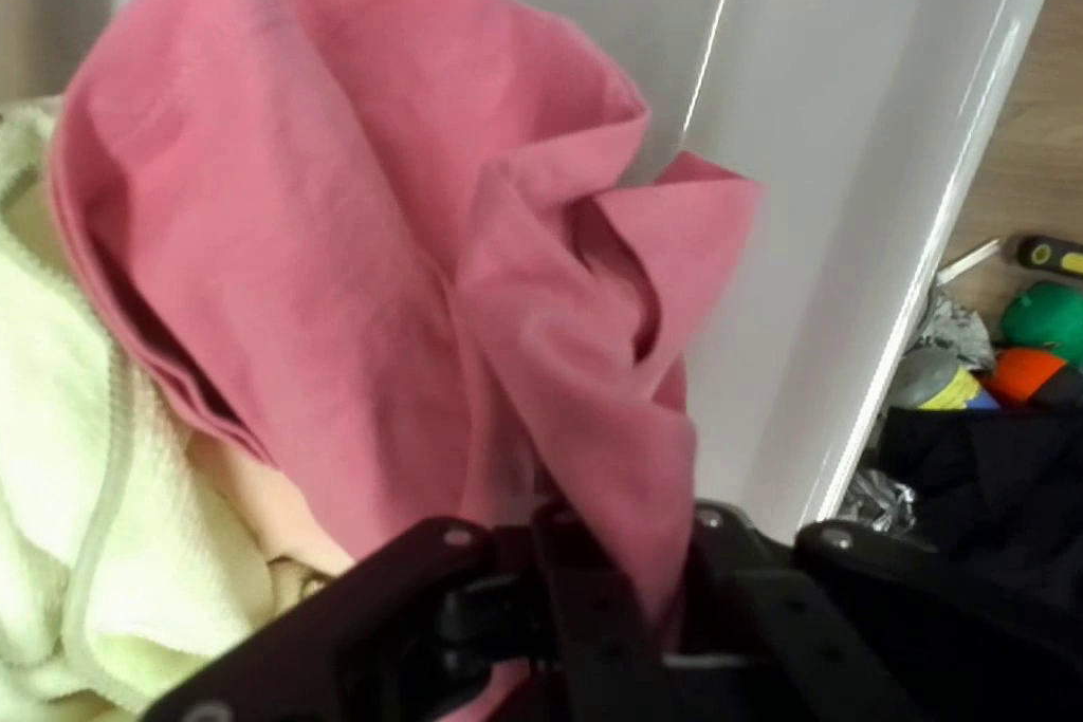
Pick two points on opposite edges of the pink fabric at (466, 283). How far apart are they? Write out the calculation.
True size ≈ 13.9 cm
Opposite edges: (53, 202), (694, 329)
Size in pixels = √((694 - 53)² + (329 - 202)²) = 653 px
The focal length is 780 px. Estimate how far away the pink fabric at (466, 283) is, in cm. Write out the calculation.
Distance from the camera = focal length × true size / size in pixels = 780 × 13.9 / 653 = 16.6 cm
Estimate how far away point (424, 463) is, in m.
0.164
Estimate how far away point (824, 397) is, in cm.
21.4
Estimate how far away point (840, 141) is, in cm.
22.2
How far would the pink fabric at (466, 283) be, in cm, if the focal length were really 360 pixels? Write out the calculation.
Distance from the camera = focal length × true size / size in pixels = 360 × 13.9 / 653 = 7.7 cm
